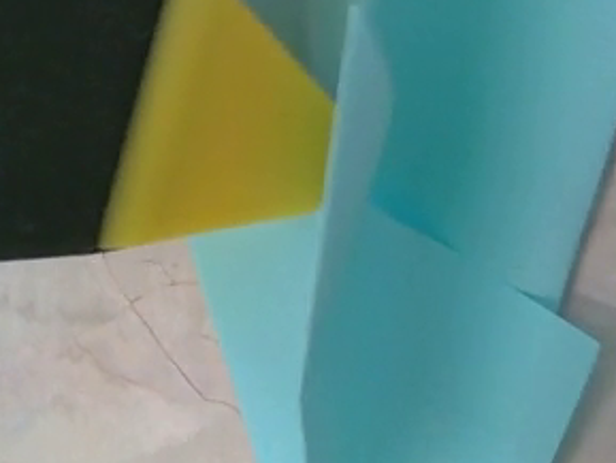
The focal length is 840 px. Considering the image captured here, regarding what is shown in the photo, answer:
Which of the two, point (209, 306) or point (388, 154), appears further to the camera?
point (209, 306)

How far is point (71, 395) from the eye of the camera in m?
0.20

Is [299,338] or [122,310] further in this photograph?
[122,310]

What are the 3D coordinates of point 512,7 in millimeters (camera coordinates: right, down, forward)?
(33, -36, 135)

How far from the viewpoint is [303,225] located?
160 millimetres

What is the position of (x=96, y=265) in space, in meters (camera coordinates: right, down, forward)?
(-0.047, 0.008, 0.198)

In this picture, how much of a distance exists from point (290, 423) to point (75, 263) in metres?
0.07

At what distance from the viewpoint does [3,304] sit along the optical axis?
221 millimetres

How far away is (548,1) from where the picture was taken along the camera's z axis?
13.1 centimetres

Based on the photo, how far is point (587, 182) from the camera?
0.407 ft

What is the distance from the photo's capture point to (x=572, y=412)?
12.2cm

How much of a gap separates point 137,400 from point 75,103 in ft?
0.33

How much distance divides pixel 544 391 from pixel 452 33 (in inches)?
2.42

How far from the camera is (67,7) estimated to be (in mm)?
97

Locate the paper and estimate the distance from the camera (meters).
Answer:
(427, 425), 0.137 meters

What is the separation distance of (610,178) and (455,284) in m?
0.03

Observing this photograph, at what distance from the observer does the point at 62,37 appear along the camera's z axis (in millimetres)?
97
